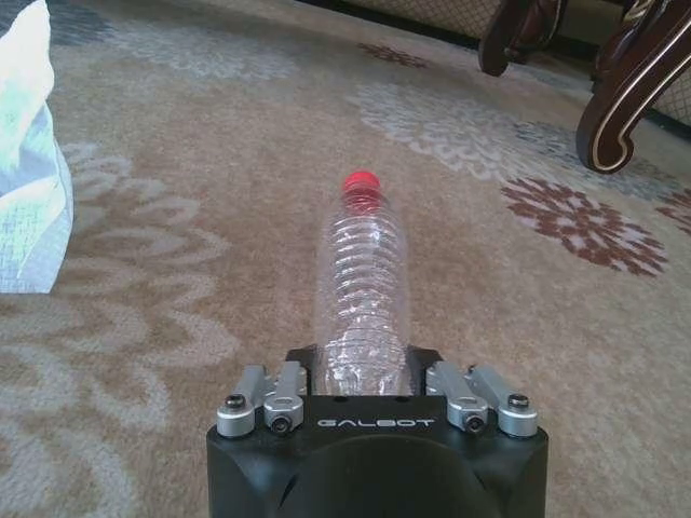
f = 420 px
**Question:** camera to the tissue at (27, 182) distance pls
(in meters) Digits only.
**Answer:** 0.236

**Question:** Tell me how far into the scene the spot at pixel (68, 89) sits, measured from the camera. (in meters) Digits only.
**Answer:** 0.487

**Question:** Estimate how far the spot at pixel (507, 130) lies from the tissue at (27, 182) in the physical scene. (in meters) Digits only.
**Answer:** 0.781

**Question:** Which object lies further away from the lens, the spot at pixel (538, 307) or the spot at pixel (37, 272)?
**Answer:** spot at pixel (538, 307)

**Question:** Give me the range from the camera to the spot at pixel (609, 25). (in meters) Digits only.
**Answer:** 2.187

